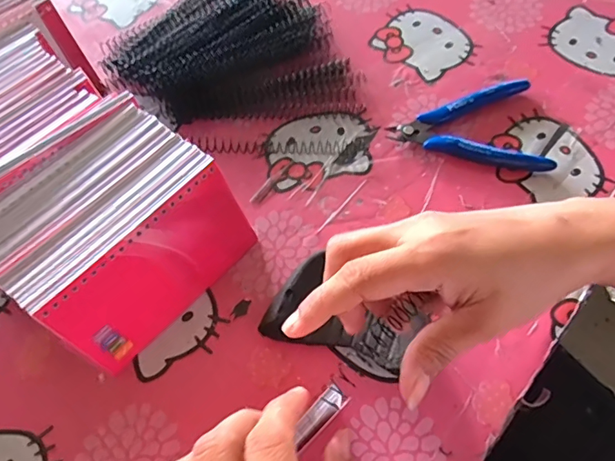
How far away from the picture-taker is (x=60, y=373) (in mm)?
319

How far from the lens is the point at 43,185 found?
0.295 metres

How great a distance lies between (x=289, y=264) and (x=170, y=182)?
103mm

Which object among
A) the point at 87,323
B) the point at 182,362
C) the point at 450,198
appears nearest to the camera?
the point at 87,323

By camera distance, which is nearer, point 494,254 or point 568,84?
point 494,254

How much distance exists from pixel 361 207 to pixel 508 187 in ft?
0.362

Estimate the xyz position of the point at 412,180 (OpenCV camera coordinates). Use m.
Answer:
(0.079, -0.038, 0.374)

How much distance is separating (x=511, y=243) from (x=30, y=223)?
258mm

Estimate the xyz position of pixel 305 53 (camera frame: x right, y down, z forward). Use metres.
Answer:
(-0.002, -0.153, 0.427)

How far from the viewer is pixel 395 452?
29.1cm

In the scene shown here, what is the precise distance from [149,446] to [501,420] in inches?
8.37

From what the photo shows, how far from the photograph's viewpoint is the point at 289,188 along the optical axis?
1.244 feet

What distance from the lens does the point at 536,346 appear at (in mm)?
314

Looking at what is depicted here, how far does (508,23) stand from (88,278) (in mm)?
409

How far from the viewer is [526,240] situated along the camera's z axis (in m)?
0.218

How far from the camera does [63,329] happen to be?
0.894ft

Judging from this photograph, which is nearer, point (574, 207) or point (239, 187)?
point (574, 207)

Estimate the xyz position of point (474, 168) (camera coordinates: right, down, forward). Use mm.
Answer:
(127, -47, 377)

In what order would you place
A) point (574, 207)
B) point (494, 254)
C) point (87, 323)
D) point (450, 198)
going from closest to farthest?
point (494, 254) < point (574, 207) < point (87, 323) < point (450, 198)

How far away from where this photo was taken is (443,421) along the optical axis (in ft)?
0.976

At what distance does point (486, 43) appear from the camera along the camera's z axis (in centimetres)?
43.4

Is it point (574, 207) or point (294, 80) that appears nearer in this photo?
point (574, 207)

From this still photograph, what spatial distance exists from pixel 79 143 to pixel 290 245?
15.3cm
